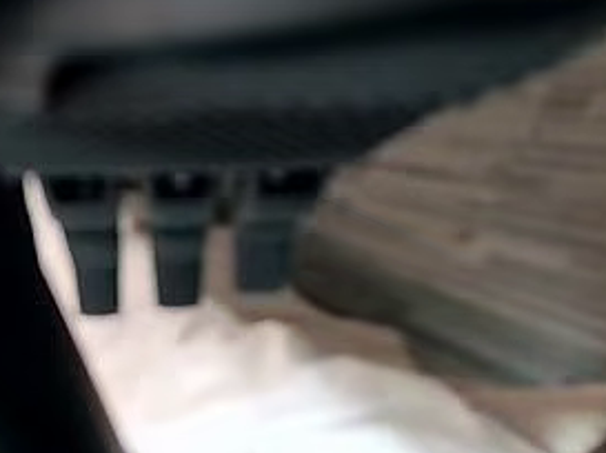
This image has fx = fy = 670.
I want to know how far pixel (360,132) is from the camera.
a: 0.025 metres
b: 0.037 metres
c: 0.054 metres
d: 0.079 metres
-> d
what depth is pixel (249,12) at
a: 0.054 metres
b: 0.098 metres
-> a
How far is pixel (598,9) from me, looking through this camera?
a: 0.062 metres
b: 0.039 metres
c: 0.099 metres
d: 0.025 metres
-> a
At what distance from the camera does pixel (203,238) appear?
a: 0.084 metres
b: 0.164 metres
-> b
What's the z-distance of pixel (225,81) from the camera?
a: 0.063 metres
b: 0.129 metres
c: 0.264 metres
-> a
